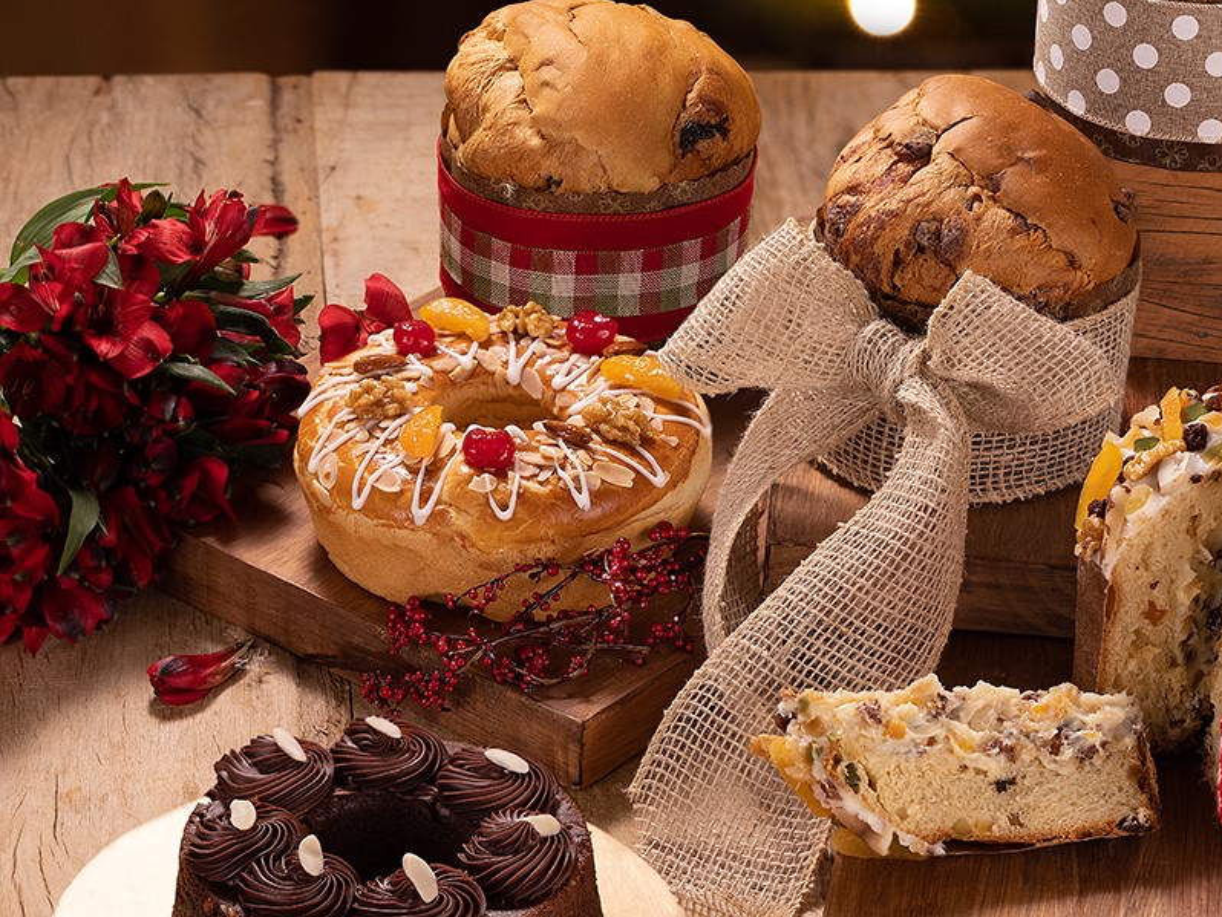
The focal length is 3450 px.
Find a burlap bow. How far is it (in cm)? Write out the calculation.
Location: (858, 565)
Endpoints: (699, 908), (962, 277)
Span in the image = √((962 - 699)² + (908 - 277)²) = 684 px
Actual span ≈ 33.4 cm
Distance from the camera = focal length × actual span / span in the image = 3450 × 33.4 / 684 = 168.5 cm
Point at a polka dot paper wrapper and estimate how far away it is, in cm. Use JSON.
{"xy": [1196, 71], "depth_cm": 182.5}
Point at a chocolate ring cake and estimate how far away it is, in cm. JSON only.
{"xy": [394, 885], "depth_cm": 149.7}
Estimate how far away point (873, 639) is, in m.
1.674
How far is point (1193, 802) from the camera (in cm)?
162.1
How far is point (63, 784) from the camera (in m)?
1.680
